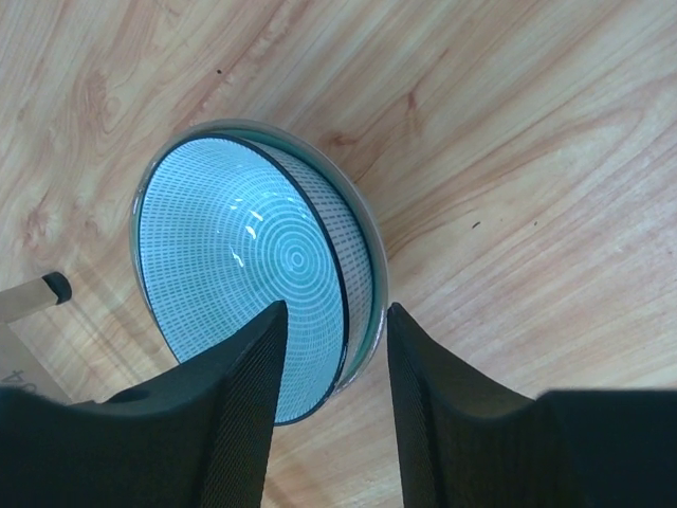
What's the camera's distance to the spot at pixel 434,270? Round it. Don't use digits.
twenty-two centimetres
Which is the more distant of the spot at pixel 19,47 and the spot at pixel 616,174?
the spot at pixel 19,47
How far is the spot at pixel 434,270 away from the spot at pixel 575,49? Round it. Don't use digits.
eleven centimetres
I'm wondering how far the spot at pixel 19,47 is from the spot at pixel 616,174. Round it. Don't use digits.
thirty-four centimetres
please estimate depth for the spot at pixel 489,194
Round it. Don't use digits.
twenty centimetres
